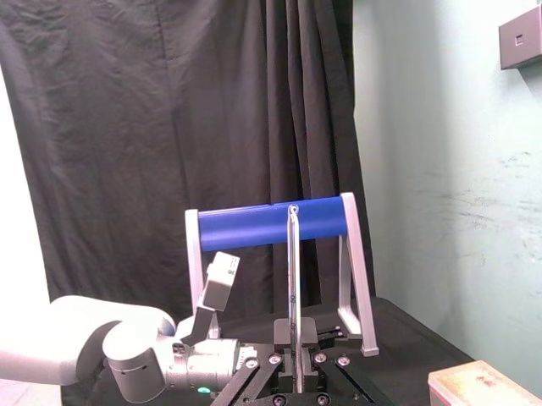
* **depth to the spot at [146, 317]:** 40.3cm
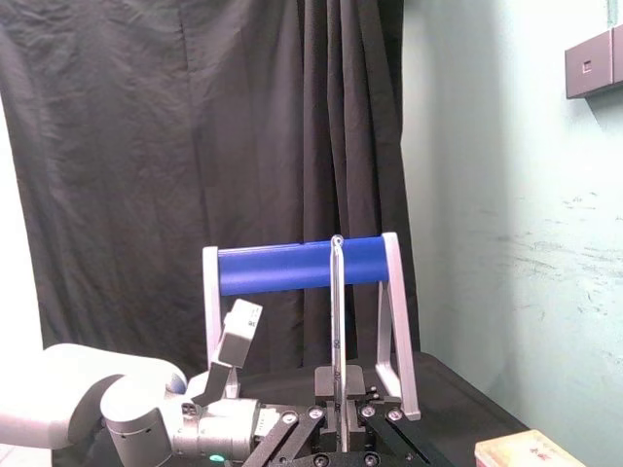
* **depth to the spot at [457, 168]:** 109.7cm
